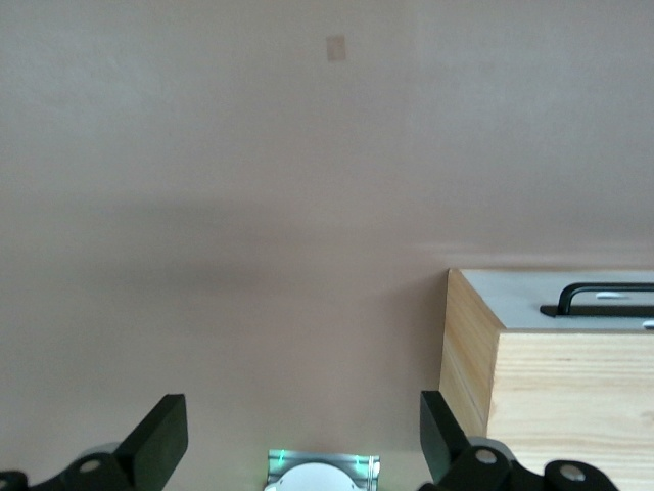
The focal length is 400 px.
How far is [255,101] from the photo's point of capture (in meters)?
0.531

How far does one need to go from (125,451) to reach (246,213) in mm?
477

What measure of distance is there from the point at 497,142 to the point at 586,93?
0.124 metres

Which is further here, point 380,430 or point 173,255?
point 380,430

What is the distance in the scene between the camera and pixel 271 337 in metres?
0.628

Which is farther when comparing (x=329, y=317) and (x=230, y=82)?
(x=329, y=317)

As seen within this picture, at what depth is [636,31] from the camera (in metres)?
0.489

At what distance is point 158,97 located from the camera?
534 millimetres

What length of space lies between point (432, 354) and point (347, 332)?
0.139m

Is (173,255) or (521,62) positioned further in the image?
(173,255)

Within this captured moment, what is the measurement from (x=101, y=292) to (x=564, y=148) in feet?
2.334

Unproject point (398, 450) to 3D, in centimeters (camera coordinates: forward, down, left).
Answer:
(67.8, 34.5, -11.7)

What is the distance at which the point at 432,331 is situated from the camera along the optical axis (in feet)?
2.015

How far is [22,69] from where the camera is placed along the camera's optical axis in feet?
1.742

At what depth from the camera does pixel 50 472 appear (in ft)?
2.373

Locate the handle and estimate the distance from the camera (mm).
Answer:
[613,287], 412 mm

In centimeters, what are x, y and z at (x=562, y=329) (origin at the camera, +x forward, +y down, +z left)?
(39.0, 7.9, -23.0)

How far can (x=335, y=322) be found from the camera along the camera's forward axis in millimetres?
616
